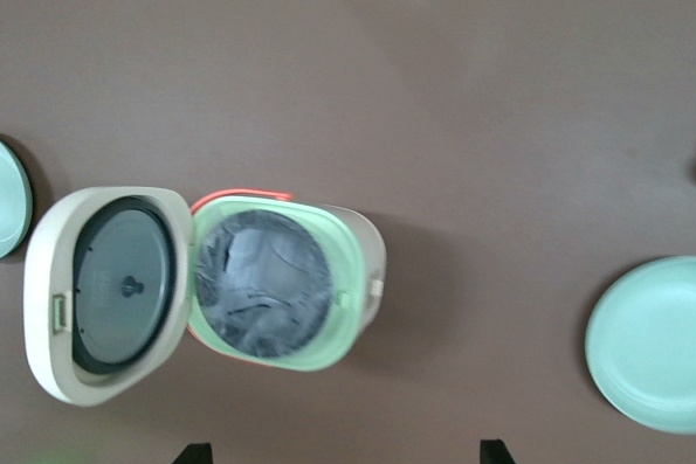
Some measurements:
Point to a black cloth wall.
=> I don't see any black cloth wall in this image.
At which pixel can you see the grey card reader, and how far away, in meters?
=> I don't see the grey card reader anywhere in the frame.
